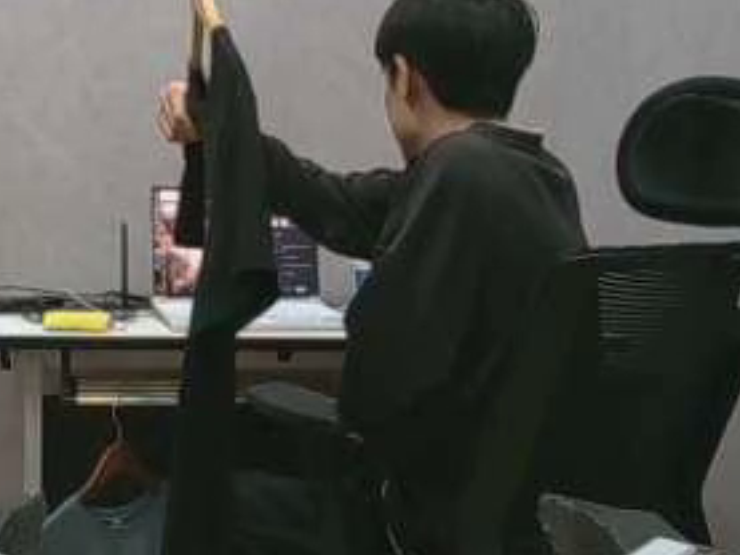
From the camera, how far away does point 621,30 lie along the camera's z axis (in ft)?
7.373

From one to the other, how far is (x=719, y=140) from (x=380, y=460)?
59.8 centimetres

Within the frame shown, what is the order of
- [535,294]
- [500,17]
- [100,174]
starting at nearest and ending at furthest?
[535,294], [500,17], [100,174]

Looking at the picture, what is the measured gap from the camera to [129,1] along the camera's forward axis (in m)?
2.243

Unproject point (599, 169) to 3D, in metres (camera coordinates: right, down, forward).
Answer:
(0.487, -0.234, 2.323)

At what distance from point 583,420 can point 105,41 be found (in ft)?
4.704

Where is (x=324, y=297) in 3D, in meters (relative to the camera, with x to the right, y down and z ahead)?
(-0.103, 0.043, 2.278)

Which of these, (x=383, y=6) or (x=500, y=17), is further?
(x=383, y=6)

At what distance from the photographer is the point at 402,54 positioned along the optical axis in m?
1.401

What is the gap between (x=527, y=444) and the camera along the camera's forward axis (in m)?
1.220

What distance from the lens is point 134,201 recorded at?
89.99 inches

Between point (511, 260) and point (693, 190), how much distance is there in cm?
21.3

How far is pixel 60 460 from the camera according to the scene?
2.020 metres

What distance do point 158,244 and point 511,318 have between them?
1.004m

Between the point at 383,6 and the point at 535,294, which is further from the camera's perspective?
the point at 383,6

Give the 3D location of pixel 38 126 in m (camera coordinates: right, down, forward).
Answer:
(-0.723, -0.331, 2.213)

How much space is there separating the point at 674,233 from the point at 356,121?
2.487 ft

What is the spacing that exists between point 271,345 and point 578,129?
0.973m

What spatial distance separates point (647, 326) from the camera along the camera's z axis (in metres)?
1.280

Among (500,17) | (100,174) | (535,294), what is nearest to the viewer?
(535,294)

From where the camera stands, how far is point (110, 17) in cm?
223.5

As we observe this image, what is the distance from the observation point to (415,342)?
1251 mm
